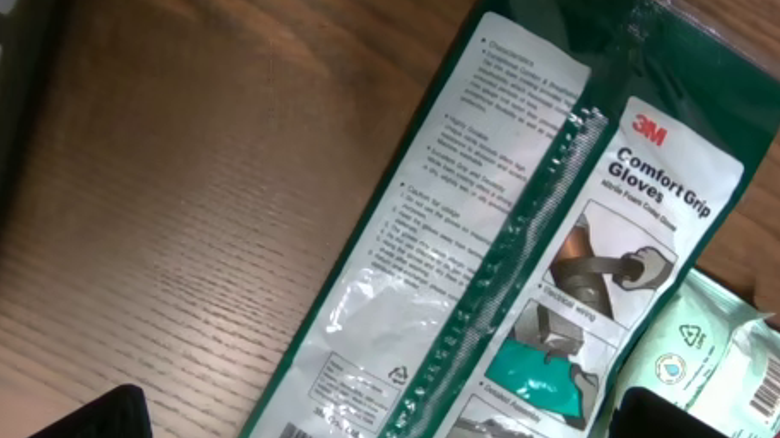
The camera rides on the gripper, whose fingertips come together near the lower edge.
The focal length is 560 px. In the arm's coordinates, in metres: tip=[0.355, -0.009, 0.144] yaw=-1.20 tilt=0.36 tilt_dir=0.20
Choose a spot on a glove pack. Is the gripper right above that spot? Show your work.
Glove pack: at (510, 257)
Where the gripper would land: (352, 267)
Gap right in the picture ≈ 0.065 m
Gap up in the picture ≈ 0.006 m
Picture right, in the arm's axes = (cos(yaw), sin(yaw)) = (cos(-1.20), sin(-1.20)) = (0.362, -0.932)
Picture up, in the arm's axes = (-sin(yaw), cos(yaw)) = (0.932, 0.362)
Move = gap right * picture right + gap up * picture up = 0.065 * (0.362, -0.932) + 0.006 * (0.932, 0.362) = (0.029, -0.058) m
Goal = tip + move = (0.355, -0.009) + (0.029, -0.058) = (0.384, -0.067) m
Length of the move = sqrt(0.029^2 + (-0.058)^2) = 0.065 m
Lined up (within 0.02 m)? 0.065 >= 0.02, so no
